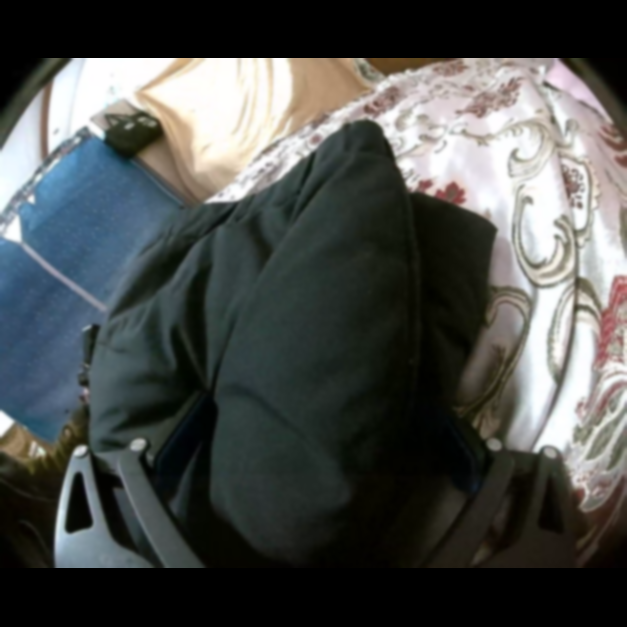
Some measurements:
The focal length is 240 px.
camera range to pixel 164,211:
103.9 cm
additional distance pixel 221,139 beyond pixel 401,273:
80.5 cm
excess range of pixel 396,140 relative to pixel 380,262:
16.1 cm
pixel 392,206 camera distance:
8.7 cm
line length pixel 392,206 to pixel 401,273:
3.1 cm
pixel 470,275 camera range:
9.1 cm
